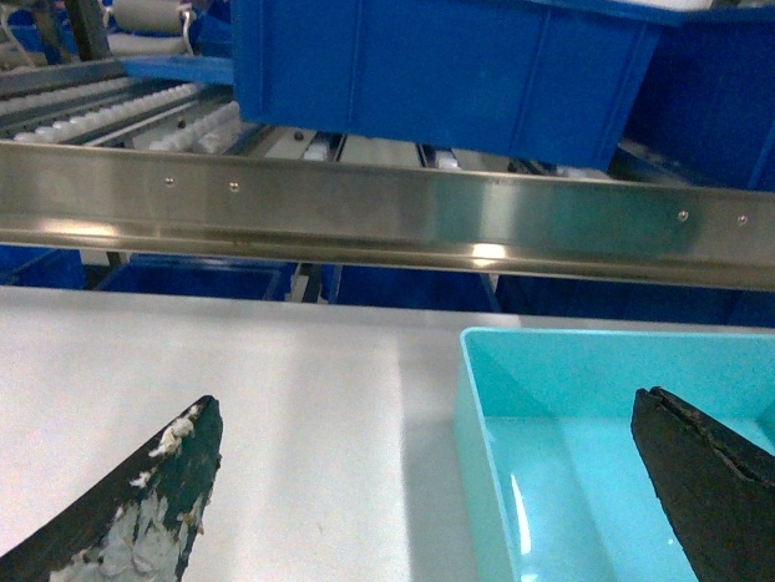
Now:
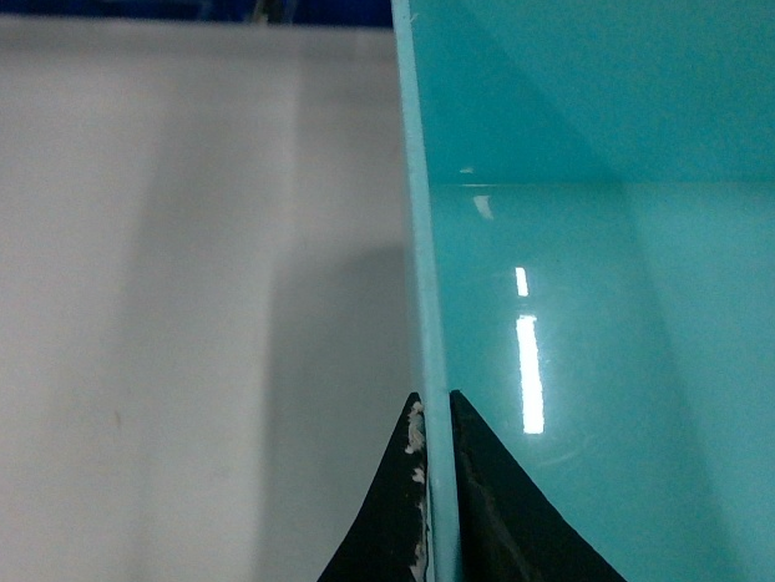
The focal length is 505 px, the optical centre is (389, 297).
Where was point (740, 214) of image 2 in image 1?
hidden
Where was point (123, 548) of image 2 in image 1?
out of view
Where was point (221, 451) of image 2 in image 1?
[386, 549]
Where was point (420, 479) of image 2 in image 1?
on the gripper
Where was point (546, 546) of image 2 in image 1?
on the gripper
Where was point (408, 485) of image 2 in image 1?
on the gripper
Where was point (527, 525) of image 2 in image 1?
on the gripper
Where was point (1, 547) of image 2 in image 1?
out of view
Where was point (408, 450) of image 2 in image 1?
on the gripper
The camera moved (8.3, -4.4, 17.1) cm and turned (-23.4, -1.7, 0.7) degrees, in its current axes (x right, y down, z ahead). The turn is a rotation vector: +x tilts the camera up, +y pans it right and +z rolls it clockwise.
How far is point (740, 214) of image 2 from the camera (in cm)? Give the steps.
Same point in image 1: hidden, so can't triangulate
Depth ~ 21.4 cm
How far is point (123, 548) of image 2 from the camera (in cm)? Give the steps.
Same point in image 1: out of view, so can't triangulate
Depth ~ 19.7 cm
